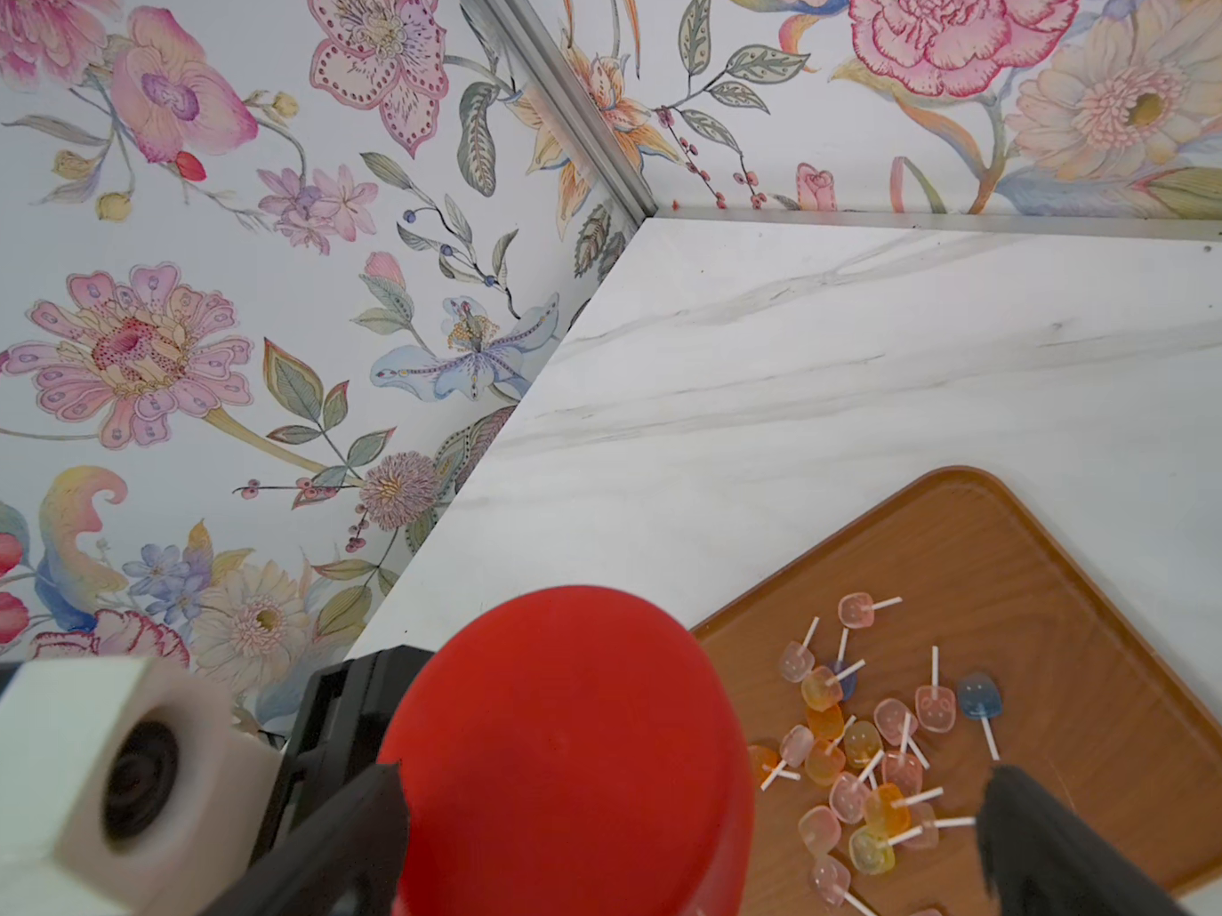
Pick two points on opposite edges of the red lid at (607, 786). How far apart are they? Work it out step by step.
True size ≈ 5.5 cm
Edges: (410, 813), (746, 768)
Apparent size = √((746 - 410)² + (813 - 768)²) = 339 px
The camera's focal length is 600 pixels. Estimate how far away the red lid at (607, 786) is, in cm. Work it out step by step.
Distance from the camera = focal length · true size / apparent size = 600 · 5.5 / 339 = 9.7 cm
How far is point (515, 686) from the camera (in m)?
0.11
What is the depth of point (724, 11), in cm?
50.2
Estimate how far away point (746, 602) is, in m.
0.42
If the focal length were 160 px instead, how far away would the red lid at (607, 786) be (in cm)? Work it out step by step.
Distance from the camera = focal length · true size / apparent size = 160 · 5.5 / 339 = 2.6 cm
